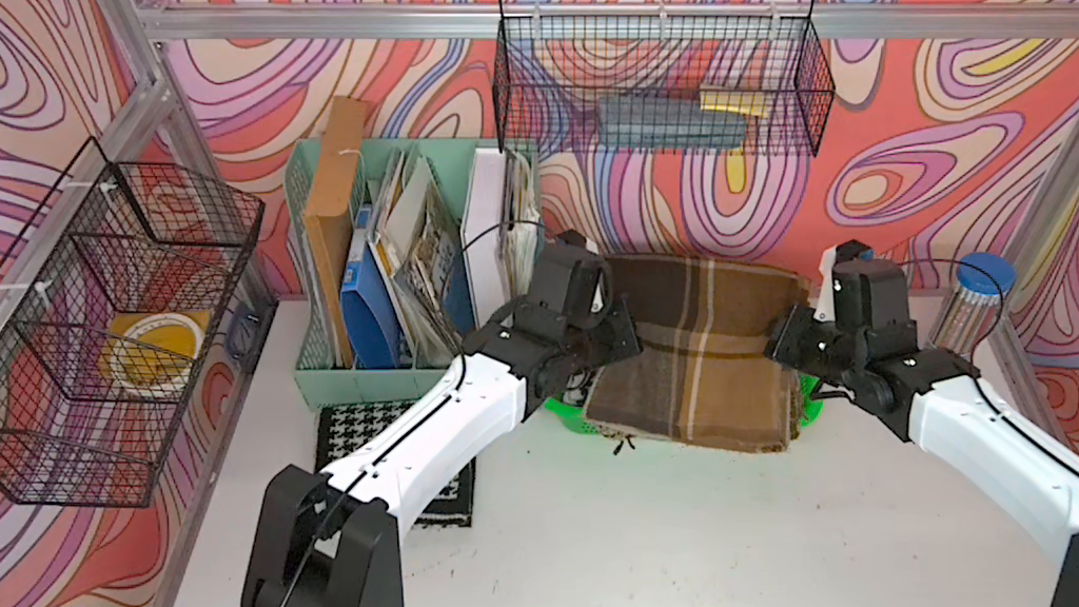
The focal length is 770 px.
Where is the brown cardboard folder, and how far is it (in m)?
(330, 221), 0.847 m
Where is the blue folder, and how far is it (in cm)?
(374, 334), 98.0 cm
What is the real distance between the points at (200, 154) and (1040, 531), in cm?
105.2
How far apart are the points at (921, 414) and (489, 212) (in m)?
0.566
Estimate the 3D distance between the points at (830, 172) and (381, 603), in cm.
87.7
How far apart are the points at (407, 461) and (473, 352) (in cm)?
13.3
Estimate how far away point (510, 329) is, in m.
0.677
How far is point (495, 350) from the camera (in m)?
0.650
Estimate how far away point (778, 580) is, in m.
0.934
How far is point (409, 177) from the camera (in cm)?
101.2
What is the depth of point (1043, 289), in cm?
116.2
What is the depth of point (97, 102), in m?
0.862
